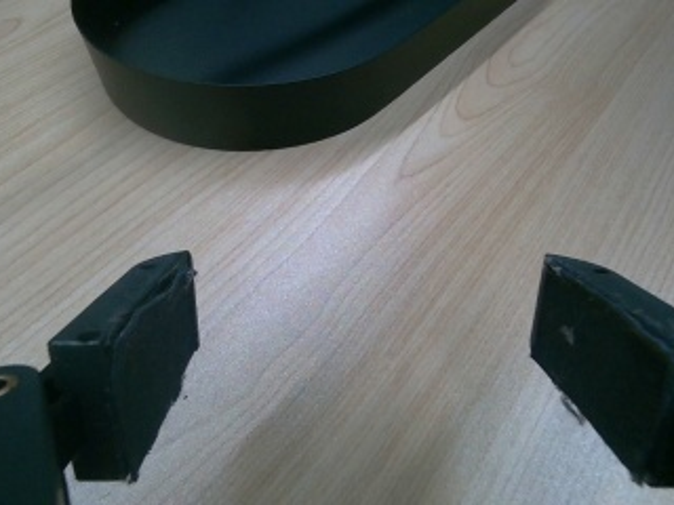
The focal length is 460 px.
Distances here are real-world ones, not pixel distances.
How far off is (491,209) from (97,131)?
0.161 m

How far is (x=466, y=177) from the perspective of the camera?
0.178 metres

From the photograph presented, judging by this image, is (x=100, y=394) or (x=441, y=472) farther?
(x=441, y=472)

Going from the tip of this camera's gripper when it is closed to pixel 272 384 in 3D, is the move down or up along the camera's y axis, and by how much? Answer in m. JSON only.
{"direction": "down", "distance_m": 0.030}

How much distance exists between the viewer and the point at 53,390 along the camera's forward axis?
6.4cm

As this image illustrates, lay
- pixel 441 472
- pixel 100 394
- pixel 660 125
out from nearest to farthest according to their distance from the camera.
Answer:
pixel 100 394 → pixel 441 472 → pixel 660 125

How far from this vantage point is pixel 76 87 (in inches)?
8.00

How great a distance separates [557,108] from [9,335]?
0.743 ft

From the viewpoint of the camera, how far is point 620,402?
0.073 metres

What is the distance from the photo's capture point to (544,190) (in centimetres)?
17.6

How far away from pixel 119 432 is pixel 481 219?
0.136m

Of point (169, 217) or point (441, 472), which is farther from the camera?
point (169, 217)

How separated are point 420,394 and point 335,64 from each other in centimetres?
15.7

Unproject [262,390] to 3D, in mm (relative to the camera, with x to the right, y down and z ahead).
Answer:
(-21, 39, 128)

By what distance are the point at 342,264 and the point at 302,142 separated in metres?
0.059

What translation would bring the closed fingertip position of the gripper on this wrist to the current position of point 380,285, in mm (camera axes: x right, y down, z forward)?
(9, 3, 36)

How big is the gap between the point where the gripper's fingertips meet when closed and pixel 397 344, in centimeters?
3.4

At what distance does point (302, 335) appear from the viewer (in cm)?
13.8

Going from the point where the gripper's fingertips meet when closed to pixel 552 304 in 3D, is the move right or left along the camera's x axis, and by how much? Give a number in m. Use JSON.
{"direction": "right", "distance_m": 0.036}

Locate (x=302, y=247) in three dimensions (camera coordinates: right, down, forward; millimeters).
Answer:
(-12, -2, 157)

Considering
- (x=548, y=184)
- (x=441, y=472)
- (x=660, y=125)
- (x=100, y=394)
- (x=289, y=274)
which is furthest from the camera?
(x=660, y=125)

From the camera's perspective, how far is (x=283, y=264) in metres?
0.153

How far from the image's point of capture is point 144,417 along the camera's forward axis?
0.073 meters

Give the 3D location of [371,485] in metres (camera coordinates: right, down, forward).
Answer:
(0.009, 0.059, 0.116)

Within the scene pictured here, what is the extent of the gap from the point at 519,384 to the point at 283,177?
0.352ft

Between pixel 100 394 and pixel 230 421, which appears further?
pixel 230 421

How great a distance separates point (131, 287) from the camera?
0.256ft
